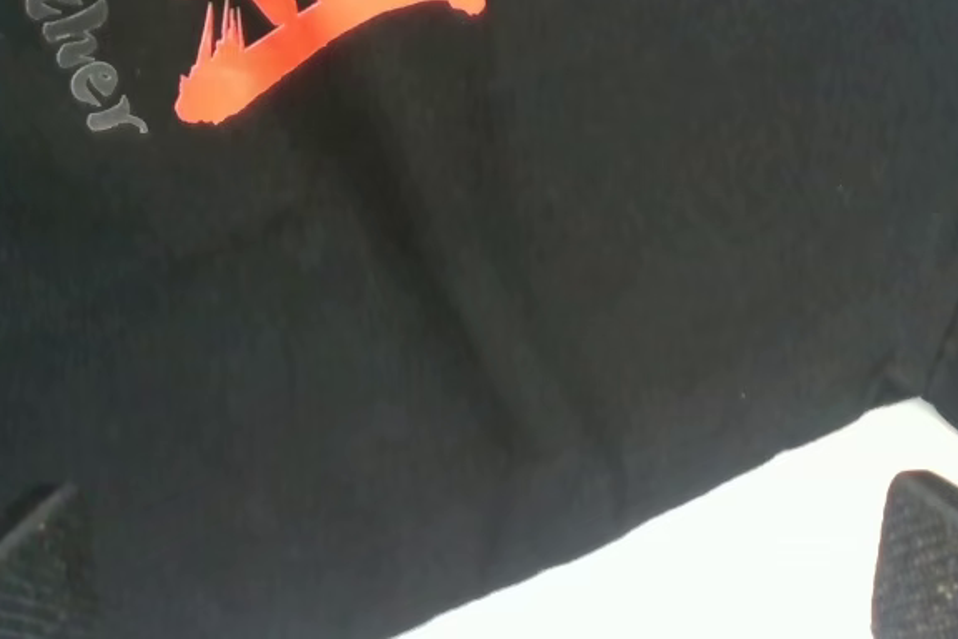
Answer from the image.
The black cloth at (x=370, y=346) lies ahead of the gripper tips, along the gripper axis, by 8 cm.
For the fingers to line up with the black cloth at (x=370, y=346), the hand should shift 2 cm left.
